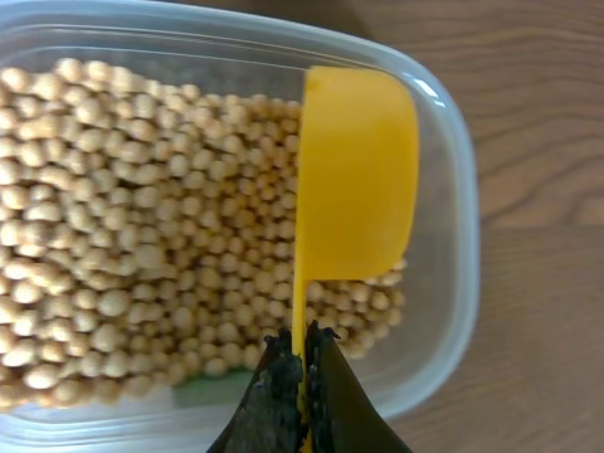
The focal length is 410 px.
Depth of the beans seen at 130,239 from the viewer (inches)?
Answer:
4.6 inches.
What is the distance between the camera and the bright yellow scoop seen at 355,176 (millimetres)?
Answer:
99 millimetres.
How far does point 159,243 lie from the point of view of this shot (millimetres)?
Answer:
125 millimetres.
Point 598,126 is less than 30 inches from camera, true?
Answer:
Yep.
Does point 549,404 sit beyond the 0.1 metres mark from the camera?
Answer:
Yep.
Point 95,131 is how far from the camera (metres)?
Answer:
0.113 metres.
